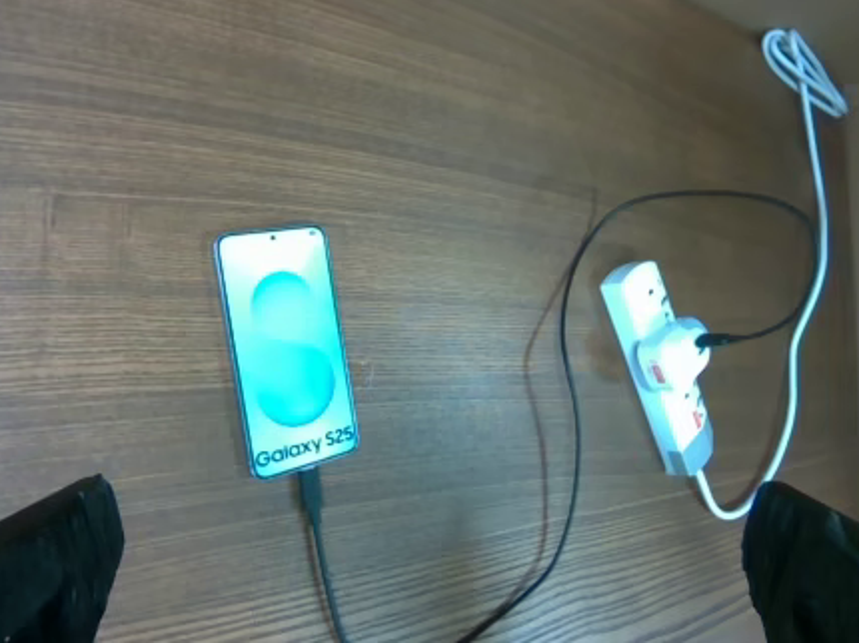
[request] Advance the TCP 0.1 m along its approach direction: would it remain short of the phone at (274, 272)?
A) Yes
B) No
[reply] A)
[request] How far laterally do the gripper fingers have to travel to be aligned with the phone?
A) right by 0.100 m
B) left by 0.100 m
[reply] B)
